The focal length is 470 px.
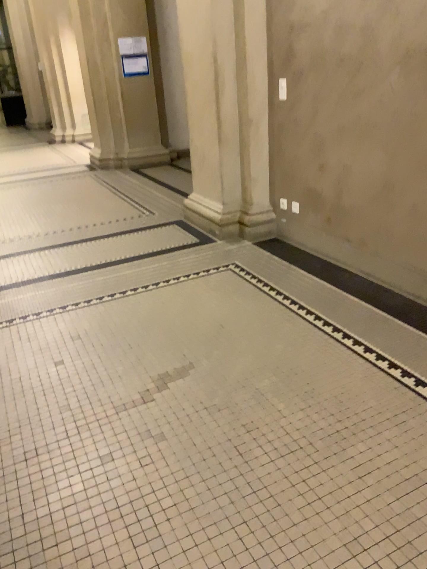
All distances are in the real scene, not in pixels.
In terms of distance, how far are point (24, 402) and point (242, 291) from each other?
4.93 feet

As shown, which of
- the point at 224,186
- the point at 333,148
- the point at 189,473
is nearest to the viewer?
the point at 189,473

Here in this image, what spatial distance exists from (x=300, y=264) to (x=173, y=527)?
2276 mm

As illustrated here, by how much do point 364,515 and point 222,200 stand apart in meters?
2.94

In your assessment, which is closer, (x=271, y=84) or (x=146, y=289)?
(x=146, y=289)

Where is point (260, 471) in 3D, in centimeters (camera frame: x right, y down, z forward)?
(17, 70, 173)

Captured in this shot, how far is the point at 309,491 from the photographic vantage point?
1629 millimetres

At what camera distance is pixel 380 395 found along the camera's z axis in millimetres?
2061

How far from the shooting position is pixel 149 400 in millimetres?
2150

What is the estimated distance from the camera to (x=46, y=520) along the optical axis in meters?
1.59

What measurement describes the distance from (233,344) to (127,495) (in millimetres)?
1036

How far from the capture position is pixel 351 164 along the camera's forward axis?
121 inches

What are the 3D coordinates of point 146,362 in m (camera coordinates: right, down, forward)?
(-0.34, 0.43, 2.42)

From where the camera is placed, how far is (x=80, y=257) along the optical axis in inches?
154

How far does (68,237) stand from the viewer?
14.3 ft

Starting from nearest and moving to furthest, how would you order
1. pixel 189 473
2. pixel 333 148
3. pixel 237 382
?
pixel 189 473 < pixel 237 382 < pixel 333 148

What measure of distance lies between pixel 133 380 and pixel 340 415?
97 cm

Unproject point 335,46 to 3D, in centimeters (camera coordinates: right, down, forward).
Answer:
(77, -144, 296)

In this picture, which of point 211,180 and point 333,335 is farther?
point 211,180

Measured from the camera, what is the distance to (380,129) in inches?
110

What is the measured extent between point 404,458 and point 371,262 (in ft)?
5.34

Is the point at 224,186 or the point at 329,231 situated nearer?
the point at 329,231

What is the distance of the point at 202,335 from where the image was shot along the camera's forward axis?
263cm
